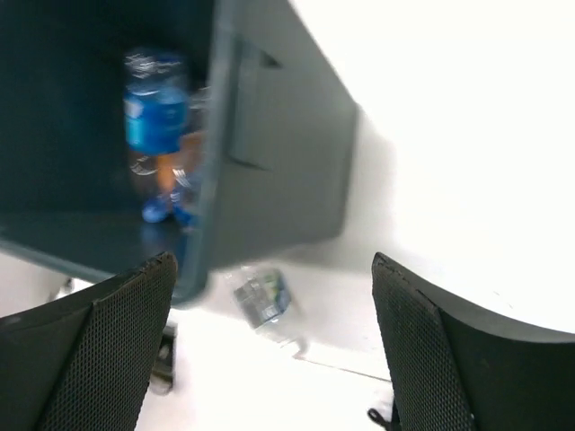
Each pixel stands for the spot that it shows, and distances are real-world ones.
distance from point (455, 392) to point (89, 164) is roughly 0.48 m
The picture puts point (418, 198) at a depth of 0.48 m.
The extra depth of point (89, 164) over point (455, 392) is 0.37 m.
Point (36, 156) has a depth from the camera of 0.39 m.
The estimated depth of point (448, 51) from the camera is 0.46 m.
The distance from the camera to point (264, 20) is 0.24 m.
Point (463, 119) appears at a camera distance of 0.45 m.
